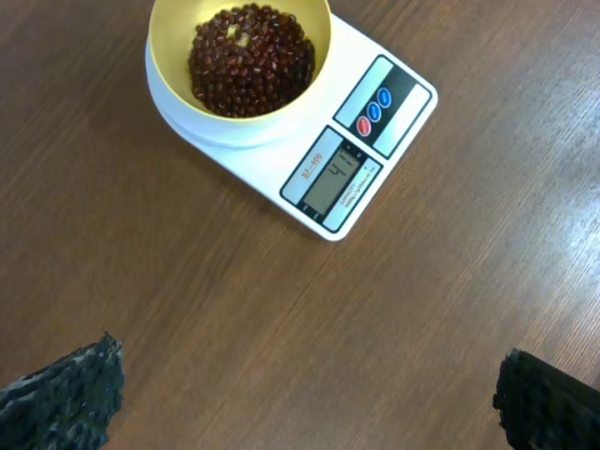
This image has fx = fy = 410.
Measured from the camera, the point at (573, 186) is 0.33 meters away.
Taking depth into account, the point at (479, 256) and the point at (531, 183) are 0.08 meters apart.
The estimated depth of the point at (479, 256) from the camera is 0.33 meters.
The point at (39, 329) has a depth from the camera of 0.33 meters.
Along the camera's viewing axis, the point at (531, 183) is 0.33 meters out.
